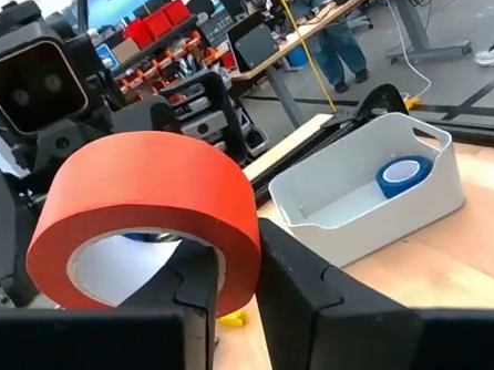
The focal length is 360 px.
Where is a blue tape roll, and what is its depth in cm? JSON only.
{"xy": [403, 172], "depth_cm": 44.0}
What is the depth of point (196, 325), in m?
0.05
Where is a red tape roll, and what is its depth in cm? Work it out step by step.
Pixel: (153, 182)
Edges: (40, 216), (257, 227)
Apparent span = √((257 − 40)² + (227 − 216)²) = 217 px
Real span ≈ 5.3 cm
Depth = focal length × real span ÷ apparent span = 360 × 5.3 ÷ 217 = 8.8 cm
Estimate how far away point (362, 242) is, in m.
0.39
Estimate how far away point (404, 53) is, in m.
2.92
